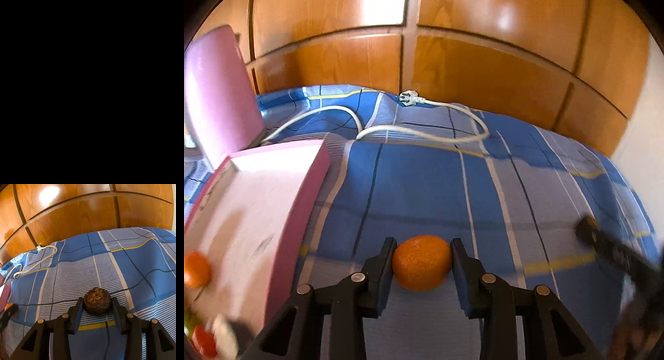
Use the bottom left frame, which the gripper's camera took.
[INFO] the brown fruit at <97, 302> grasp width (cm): 4
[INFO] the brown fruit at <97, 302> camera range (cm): 10
